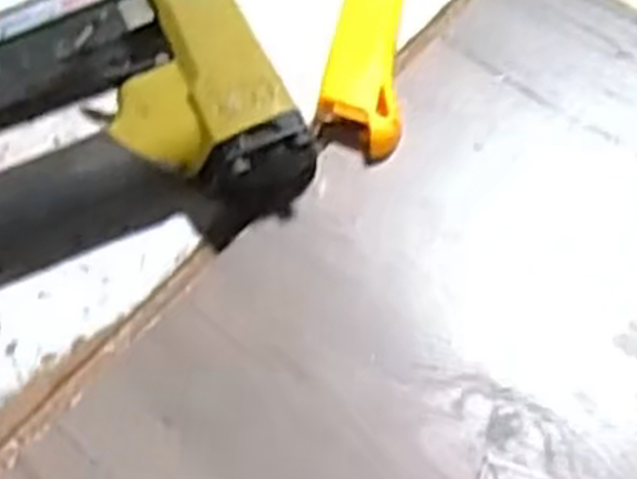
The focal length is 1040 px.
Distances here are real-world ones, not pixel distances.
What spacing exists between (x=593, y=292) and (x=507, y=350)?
1.77 inches

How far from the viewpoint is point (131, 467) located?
1.330ft

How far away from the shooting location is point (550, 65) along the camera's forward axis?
1.585 ft

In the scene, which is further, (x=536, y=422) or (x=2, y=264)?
(x=2, y=264)

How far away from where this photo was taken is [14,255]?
1.468 feet

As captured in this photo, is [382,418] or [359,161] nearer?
[382,418]

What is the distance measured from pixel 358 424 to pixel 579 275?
111 millimetres

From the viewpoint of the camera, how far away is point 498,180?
456mm

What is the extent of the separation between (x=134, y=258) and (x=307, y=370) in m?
0.093

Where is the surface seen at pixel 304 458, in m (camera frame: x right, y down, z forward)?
(-0.005, 0.085, 0.408)

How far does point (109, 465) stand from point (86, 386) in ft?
0.121

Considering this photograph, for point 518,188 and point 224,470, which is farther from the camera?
point 518,188

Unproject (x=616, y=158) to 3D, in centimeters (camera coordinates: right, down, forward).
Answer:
(13.4, -3.6, 45.6)

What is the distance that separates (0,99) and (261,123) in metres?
0.128

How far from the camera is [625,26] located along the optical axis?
0.487m

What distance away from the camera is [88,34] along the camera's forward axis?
480mm

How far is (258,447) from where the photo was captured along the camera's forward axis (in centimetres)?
40.9

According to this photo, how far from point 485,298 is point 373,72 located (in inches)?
4.71

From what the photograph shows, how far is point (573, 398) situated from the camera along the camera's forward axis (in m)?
0.406

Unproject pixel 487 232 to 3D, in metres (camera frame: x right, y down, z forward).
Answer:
(0.073, -0.003, 0.443)

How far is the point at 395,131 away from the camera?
463 mm
